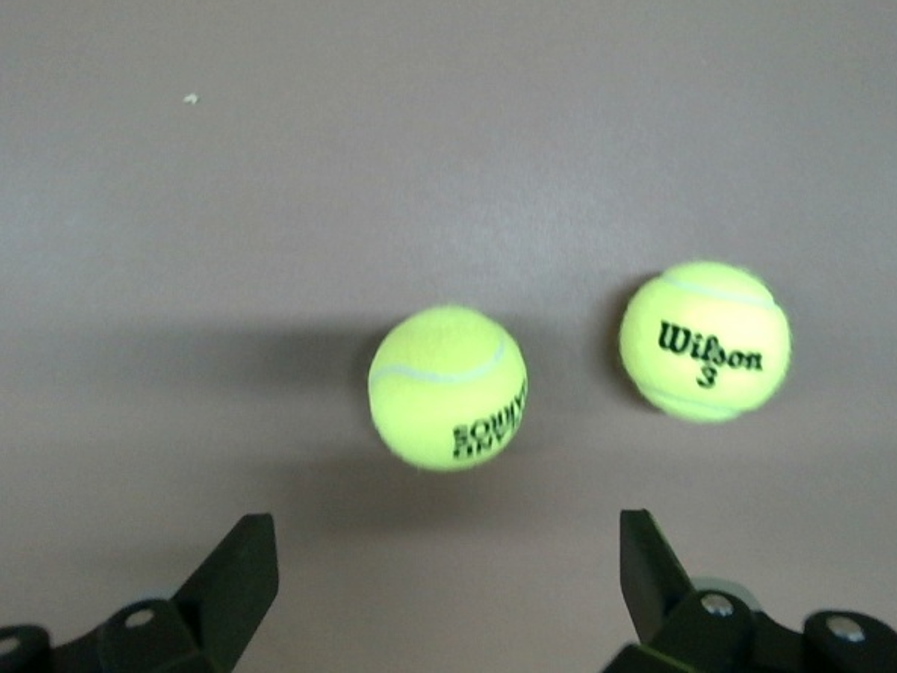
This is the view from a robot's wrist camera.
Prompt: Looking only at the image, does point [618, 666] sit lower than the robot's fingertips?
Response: Yes.

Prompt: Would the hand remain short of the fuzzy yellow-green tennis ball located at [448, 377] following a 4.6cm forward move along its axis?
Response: Yes.

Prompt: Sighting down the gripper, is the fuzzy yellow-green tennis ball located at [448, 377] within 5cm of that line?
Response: Yes.

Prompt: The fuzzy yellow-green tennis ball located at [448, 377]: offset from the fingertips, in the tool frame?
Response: 0.3cm to the left, 2.8cm up, 6.3cm forward.

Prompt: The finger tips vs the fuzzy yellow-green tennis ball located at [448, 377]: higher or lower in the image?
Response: Lower.

